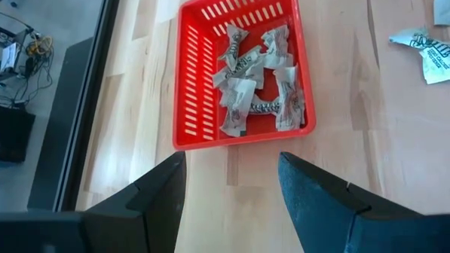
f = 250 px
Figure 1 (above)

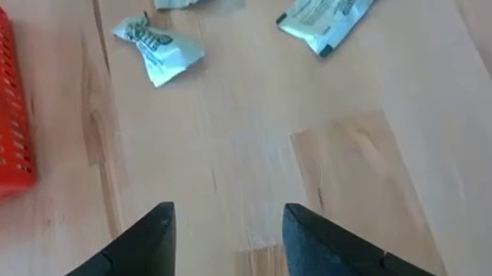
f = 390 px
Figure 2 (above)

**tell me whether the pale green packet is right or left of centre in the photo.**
left

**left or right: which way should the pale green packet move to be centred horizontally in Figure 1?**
left

